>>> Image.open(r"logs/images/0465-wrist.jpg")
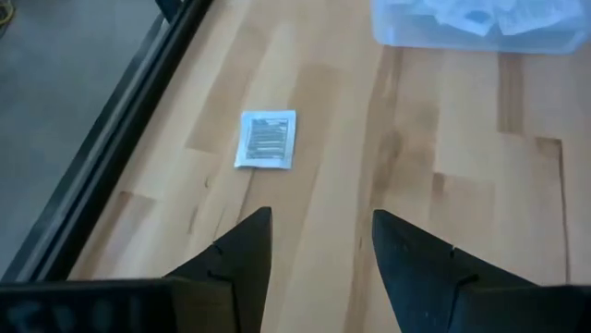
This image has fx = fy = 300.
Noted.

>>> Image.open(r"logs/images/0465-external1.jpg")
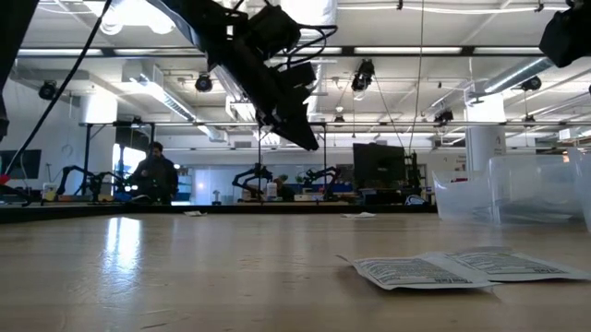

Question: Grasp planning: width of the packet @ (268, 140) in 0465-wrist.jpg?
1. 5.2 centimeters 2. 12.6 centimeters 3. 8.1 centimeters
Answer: 1

